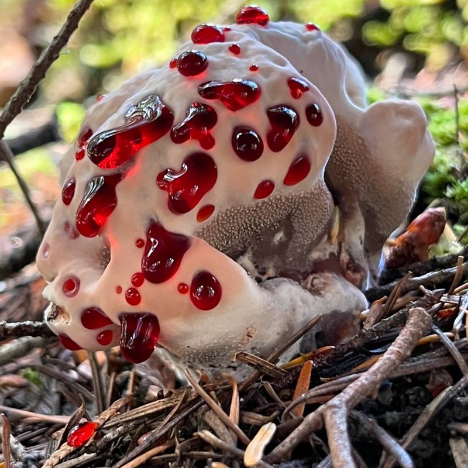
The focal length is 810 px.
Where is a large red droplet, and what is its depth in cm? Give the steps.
Position in the image: (131, 133)
Endpoints: (93, 162), (168, 107)
Size in the image = √((168 − 93)² + (162 − 107)²) = 93 px
Real size ≈ 1.2 cm
Depth = focal length × real size ÷ size in the image = 810 × 1.2 ÷ 93 = 10.5 cm
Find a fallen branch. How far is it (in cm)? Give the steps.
Position in the image: (357, 391)
Endpoints: (277, 461), (429, 316)
Size in the image = √((429 − 277)² + (461 − 316)²) = 210 px
Real size ≈ 2.4 cm
Depth = focal length × real size ÷ size in the image = 810 × 2.4 ÷ 210 = 9.3 cm
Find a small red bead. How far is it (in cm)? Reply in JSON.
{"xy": [205, 291], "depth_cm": 10.2}
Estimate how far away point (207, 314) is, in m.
0.104
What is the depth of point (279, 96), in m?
0.104
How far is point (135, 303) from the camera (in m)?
0.102
